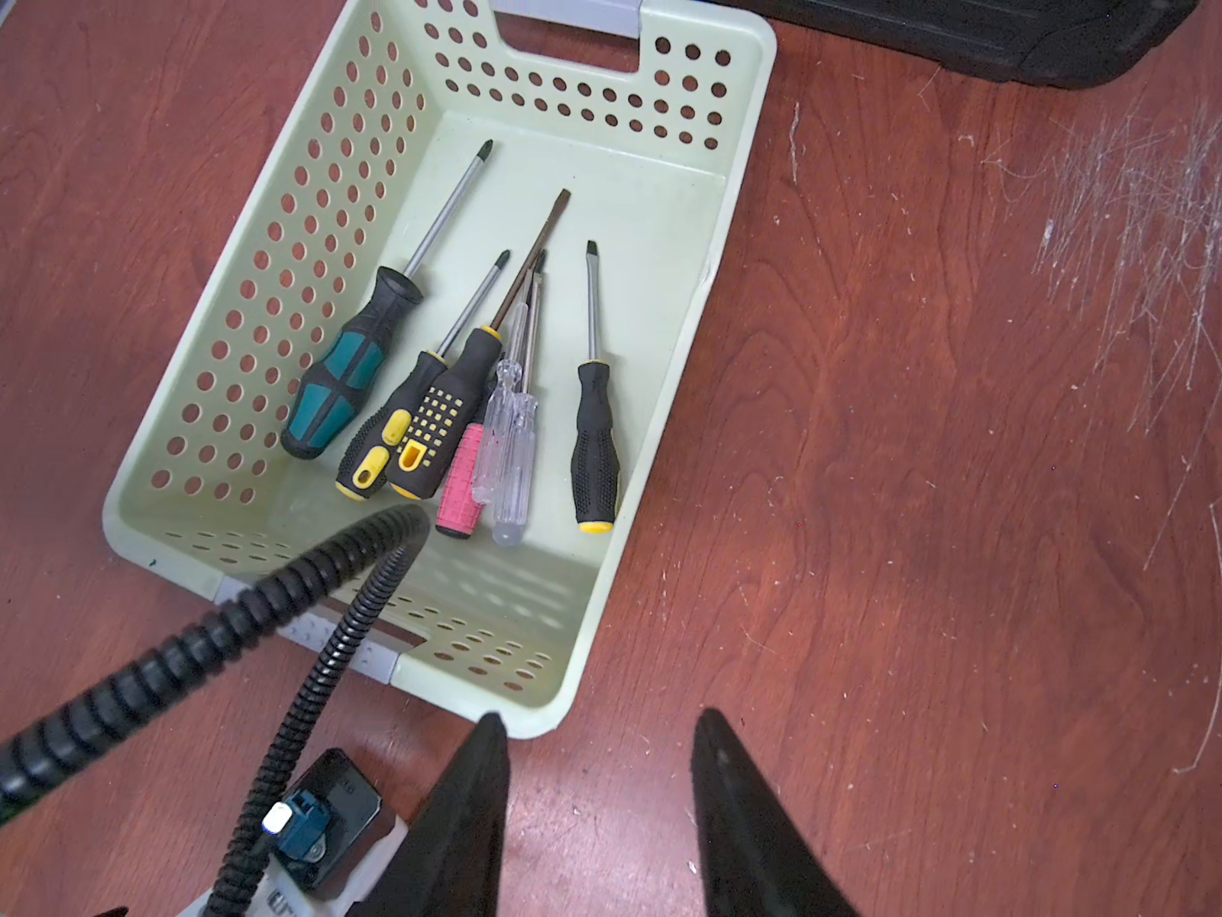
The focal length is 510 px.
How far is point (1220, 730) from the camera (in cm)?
22.6
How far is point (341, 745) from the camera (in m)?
0.263
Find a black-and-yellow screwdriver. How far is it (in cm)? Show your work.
Pixel: (592, 463)
Opposite edges: (594, 242), (594, 533)
Size in the image = 533 - 242 = 291 px
Actual size ≈ 15.7 cm
Depth = focal length × actual size / size in the image = 510 × 15.7 / 291 = 27.5 cm
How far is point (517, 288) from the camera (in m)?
0.297
